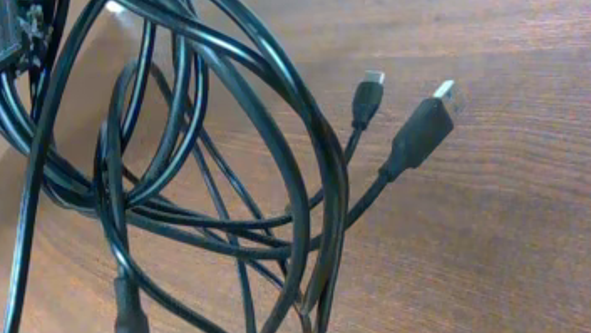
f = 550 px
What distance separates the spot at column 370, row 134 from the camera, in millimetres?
413
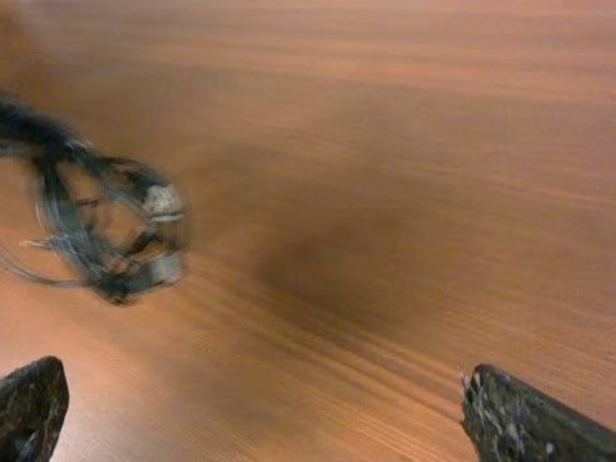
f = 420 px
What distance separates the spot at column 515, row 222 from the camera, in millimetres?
306
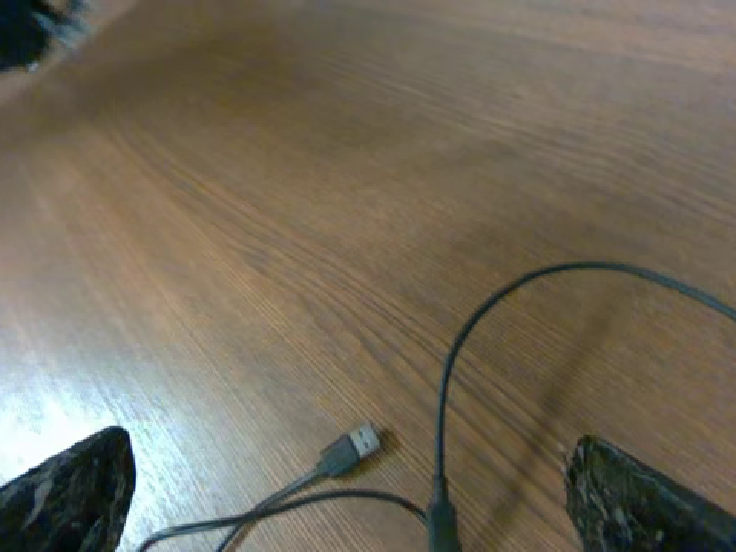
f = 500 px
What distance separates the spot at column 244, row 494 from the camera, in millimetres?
255
